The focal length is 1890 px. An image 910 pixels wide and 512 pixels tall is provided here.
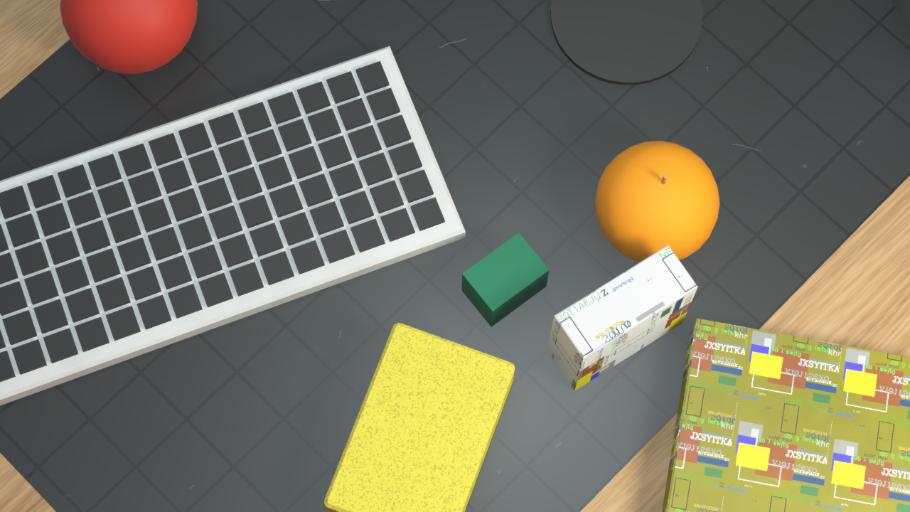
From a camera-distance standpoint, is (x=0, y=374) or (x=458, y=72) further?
(x=458, y=72)

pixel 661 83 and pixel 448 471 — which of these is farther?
pixel 661 83

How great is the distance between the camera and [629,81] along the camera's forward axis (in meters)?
1.165

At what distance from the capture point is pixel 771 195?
1146mm

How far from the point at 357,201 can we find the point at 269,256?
0.062m

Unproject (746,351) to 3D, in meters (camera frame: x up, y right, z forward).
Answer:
(-0.055, 0.167, 1.083)

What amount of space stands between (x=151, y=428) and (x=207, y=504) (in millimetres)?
57

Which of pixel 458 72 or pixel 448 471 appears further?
pixel 458 72

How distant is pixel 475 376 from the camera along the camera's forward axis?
107.1 centimetres

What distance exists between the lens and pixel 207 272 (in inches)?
43.70

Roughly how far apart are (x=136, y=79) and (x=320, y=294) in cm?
18.2

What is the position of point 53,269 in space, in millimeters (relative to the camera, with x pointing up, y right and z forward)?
(-8, -237, 1113)

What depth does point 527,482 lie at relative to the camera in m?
1.089

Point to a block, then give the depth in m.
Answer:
(505, 279), 1.094 m

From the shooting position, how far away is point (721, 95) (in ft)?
3.829

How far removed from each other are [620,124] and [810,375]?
0.198m

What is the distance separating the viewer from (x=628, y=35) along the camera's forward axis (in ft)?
3.856

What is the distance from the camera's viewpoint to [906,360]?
108.2 cm
